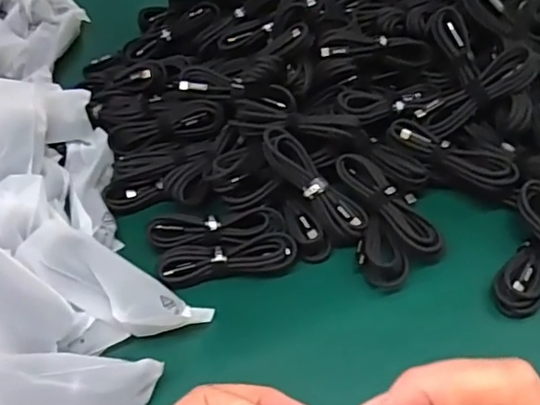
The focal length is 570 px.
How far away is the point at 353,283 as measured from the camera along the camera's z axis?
0.48 meters

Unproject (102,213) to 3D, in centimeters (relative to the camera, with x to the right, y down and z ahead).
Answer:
(-14.8, 0.9, 50.1)

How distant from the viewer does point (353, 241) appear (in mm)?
465

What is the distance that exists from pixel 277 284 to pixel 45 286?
0.18 m

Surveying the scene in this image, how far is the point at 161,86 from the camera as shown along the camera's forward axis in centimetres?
58.6

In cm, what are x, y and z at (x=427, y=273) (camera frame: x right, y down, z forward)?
(12.8, 5.8, 47.2)

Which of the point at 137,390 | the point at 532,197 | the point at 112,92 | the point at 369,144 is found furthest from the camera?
the point at 112,92

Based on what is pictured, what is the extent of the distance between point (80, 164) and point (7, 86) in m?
0.09

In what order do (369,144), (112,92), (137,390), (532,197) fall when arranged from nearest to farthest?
(137,390) → (532,197) → (369,144) → (112,92)

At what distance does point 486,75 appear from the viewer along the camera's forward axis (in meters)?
0.52

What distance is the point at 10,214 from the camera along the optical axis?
1.495ft

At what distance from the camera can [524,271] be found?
43.1 centimetres

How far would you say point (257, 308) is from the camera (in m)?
0.47

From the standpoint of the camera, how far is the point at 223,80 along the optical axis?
53.4cm

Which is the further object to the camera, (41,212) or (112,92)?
(112,92)

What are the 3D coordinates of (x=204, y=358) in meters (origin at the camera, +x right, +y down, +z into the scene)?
(-0.052, 0.125, 0.457)

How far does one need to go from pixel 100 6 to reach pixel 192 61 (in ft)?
4.34

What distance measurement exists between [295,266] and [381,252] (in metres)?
0.07

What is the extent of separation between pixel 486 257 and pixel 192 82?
0.981 feet

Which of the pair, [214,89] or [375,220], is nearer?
[375,220]

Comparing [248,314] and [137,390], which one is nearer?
[137,390]

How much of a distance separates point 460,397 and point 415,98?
394 mm

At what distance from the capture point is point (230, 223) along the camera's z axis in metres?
0.48
